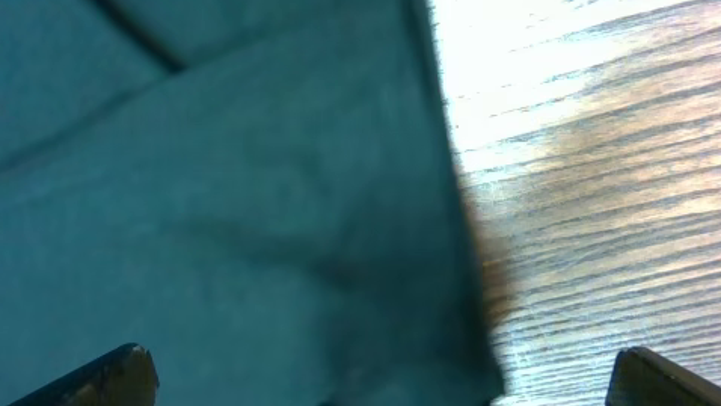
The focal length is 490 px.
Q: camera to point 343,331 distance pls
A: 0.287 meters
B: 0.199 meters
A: B
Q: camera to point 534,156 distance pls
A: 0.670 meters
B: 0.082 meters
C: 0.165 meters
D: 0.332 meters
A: C
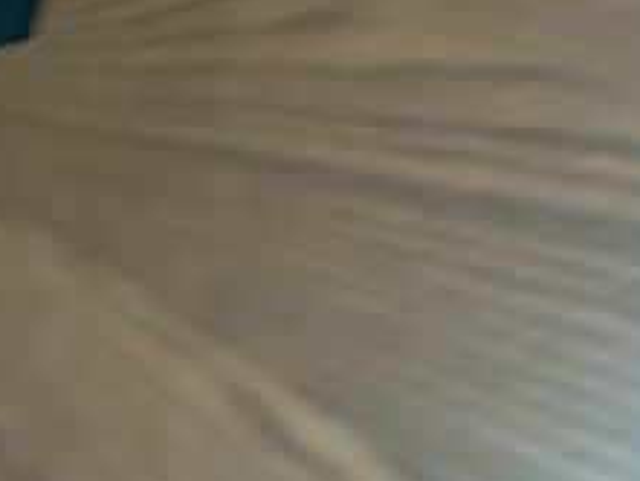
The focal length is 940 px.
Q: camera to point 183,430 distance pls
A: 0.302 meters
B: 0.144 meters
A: A
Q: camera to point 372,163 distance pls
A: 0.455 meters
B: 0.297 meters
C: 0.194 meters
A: B
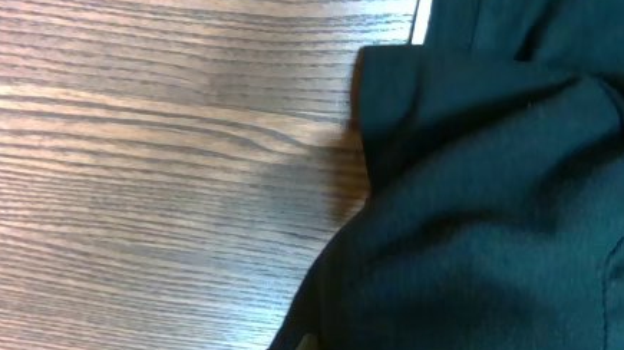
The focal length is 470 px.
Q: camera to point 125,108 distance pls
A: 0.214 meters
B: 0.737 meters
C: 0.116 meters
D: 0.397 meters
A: A
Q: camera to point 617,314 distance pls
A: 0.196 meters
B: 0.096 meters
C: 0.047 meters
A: A
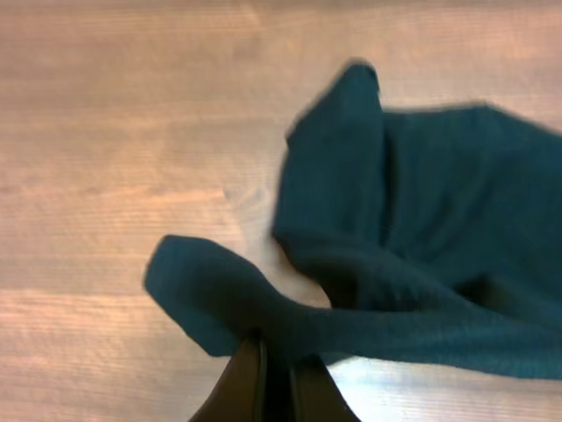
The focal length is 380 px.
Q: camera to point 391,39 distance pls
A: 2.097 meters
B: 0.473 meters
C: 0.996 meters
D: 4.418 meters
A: B
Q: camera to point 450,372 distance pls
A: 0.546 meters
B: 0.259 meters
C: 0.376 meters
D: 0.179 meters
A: C
